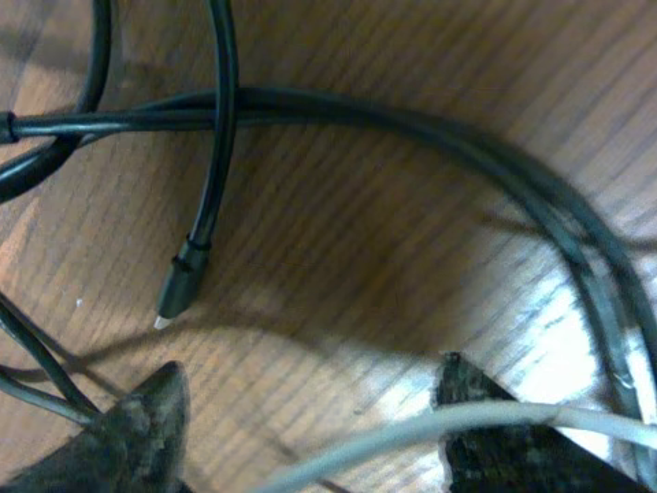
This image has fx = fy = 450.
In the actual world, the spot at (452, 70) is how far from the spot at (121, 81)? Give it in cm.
8.4
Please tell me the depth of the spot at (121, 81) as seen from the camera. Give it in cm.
11.4
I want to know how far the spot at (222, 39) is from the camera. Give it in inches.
3.9
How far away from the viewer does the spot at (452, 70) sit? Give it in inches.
3.7
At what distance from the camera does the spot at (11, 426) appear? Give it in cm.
15.9
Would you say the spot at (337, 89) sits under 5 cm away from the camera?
No.
